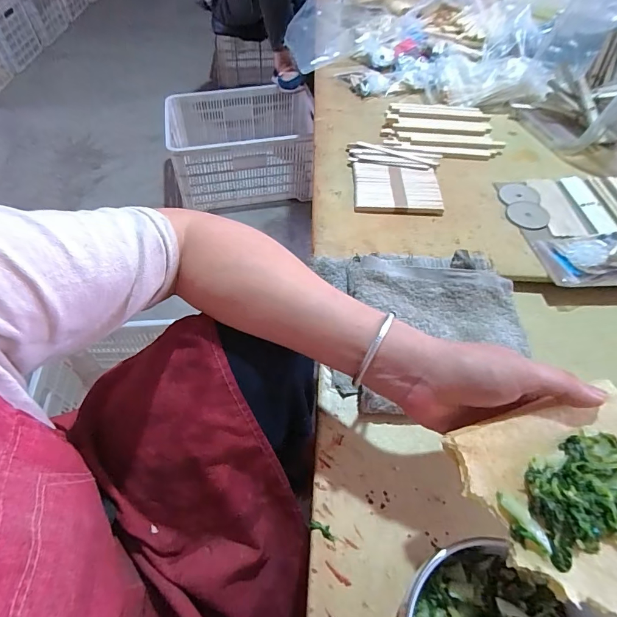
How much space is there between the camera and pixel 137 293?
275 mm

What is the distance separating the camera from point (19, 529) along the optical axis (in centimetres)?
19.5

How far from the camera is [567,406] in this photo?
0.984 ft

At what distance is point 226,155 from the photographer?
55.09 inches

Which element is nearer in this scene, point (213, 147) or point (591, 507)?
point (591, 507)

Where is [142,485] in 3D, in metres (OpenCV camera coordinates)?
(-0.164, 0.172, 0.353)

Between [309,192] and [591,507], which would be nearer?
[591,507]

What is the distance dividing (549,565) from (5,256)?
14.42 inches

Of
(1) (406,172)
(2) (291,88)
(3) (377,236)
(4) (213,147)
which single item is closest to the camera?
(3) (377,236)

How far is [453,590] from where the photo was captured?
301mm

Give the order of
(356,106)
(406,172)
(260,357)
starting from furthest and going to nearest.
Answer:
(356,106), (406,172), (260,357)

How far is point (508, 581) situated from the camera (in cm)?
30.6

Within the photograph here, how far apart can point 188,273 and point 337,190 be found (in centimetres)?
34.2

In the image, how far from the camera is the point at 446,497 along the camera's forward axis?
1.198ft

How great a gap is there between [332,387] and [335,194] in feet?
0.996

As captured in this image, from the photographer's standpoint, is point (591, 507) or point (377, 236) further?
point (377, 236)

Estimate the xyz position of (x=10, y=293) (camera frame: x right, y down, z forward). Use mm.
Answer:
(-170, -9, 194)

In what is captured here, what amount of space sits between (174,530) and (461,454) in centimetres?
28.5

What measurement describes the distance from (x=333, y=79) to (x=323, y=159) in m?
0.282

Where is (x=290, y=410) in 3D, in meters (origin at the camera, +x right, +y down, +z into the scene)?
(-0.020, 0.094, 0.350)

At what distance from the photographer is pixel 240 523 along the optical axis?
1.180 ft

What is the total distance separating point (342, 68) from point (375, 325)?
2.399 feet

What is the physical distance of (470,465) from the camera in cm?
26.9
